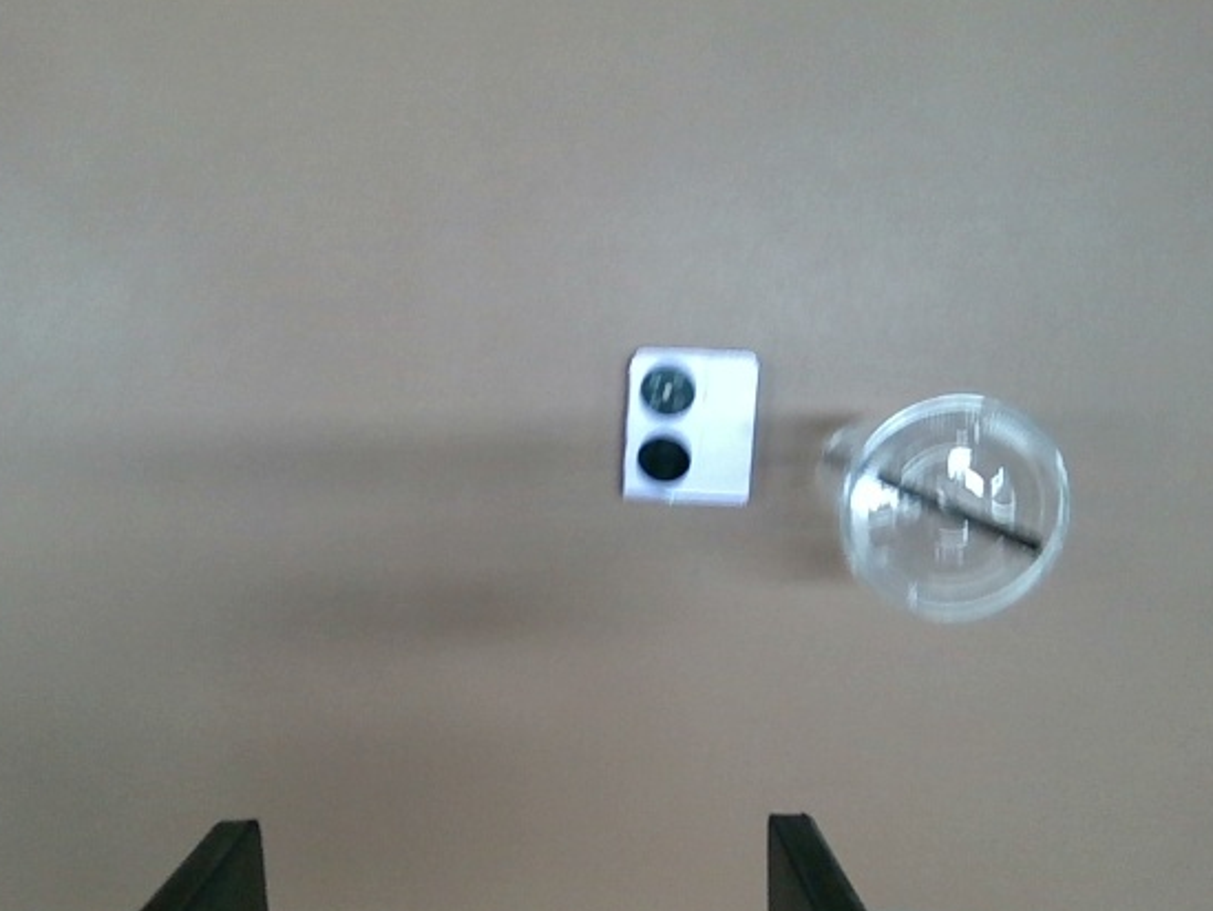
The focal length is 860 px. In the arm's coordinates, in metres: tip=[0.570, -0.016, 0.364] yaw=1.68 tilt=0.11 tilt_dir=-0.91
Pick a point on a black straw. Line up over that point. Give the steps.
Black straw: at (955, 509)
Where the gripper would land: (604, 513)
Error right in the image: about 0.159 m
Error up in the image: about 0.026 m
Image right, in the arm's axes = (cos(yaw), sin(yaw)) = (cos(1.68), sin(1.68)) = (-0.109, 0.994)
Image up, in the arm's axes = (-sin(yaw), cos(yaw)) = (-0.994, -0.109)
Move = error right * image right + error up * image up = 0.159 * (-0.109, 0.994) + 0.026 * (-0.994, -0.109) = (-0.043, 0.155) m
New position = tip + move = (0.570, -0.016) + (-0.043, 0.155) = (0.527, 0.139) m
Length of the move = sqrt((-0.043)^2 + 0.155^2) = 0.161 m
Already lined up (within 0.02 m)? 0.161 >= 0.02, so no
